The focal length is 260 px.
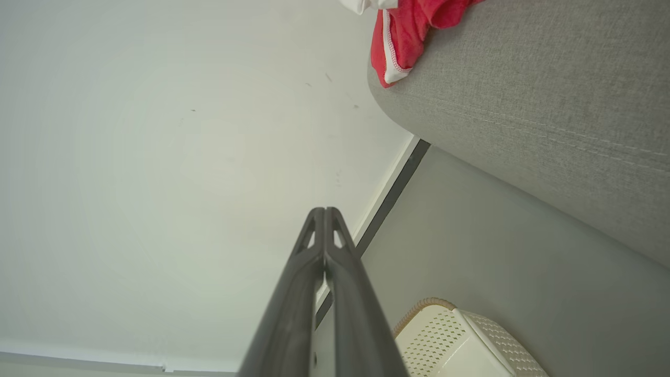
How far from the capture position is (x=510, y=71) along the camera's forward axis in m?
0.184

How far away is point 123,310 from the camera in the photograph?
78.8cm

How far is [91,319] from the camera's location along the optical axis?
779 millimetres

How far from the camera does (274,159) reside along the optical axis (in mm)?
640

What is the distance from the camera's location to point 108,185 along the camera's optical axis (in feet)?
1.947

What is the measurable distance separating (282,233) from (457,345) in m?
0.516

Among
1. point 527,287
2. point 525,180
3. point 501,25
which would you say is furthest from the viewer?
point 527,287

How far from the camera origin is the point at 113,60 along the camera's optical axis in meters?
0.477

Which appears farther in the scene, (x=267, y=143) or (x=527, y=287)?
(x=267, y=143)

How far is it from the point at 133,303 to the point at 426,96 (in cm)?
98.6

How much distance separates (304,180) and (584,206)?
57.4 cm

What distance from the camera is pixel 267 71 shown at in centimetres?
54.0

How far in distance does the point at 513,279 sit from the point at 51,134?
3.194 feet

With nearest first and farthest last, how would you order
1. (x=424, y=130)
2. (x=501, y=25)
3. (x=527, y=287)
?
(x=501, y=25) < (x=424, y=130) < (x=527, y=287)

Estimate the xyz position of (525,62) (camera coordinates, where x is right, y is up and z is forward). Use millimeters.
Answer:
(134, 101, 172)

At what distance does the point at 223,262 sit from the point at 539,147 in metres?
0.793

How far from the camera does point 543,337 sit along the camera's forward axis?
0.384 meters

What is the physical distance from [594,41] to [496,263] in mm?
440

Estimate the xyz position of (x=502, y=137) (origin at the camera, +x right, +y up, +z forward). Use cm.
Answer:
(14.1, 5.8, 21.0)

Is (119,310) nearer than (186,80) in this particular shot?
No

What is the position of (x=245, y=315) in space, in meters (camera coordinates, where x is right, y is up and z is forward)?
(-0.317, -0.388, 0.903)

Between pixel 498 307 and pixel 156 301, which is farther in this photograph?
pixel 156 301

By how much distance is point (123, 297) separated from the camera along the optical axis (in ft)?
2.502
